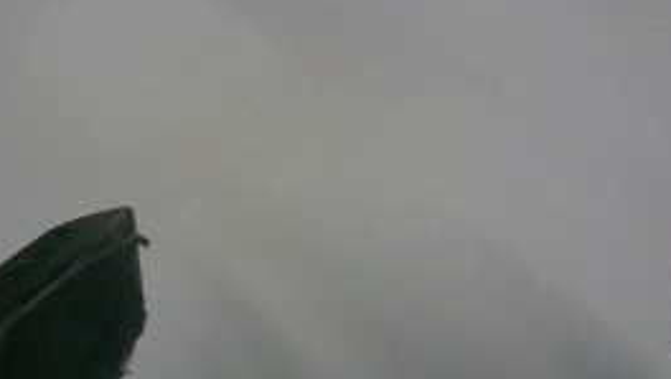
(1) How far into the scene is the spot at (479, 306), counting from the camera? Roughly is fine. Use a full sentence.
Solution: The spot at (479, 306) is at a depth of 17 centimeters.
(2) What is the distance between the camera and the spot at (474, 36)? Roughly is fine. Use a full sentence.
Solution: From the look of it, the spot at (474, 36) is 26 centimeters from the camera.
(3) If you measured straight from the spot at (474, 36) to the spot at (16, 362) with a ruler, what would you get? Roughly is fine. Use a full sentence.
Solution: The distance from the spot at (474, 36) to the spot at (16, 362) is 25 centimeters.
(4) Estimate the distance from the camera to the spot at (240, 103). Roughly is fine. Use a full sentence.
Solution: From the look of it, the spot at (240, 103) is 23 centimeters from the camera.
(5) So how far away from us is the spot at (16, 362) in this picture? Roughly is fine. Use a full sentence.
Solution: From the look of it, the spot at (16, 362) is 6 centimeters from the camera.
